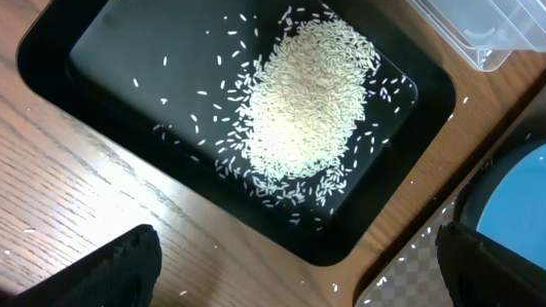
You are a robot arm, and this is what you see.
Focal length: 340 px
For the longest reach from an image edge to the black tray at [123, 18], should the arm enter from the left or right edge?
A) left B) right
B

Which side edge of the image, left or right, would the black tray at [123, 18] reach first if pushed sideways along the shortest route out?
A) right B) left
B

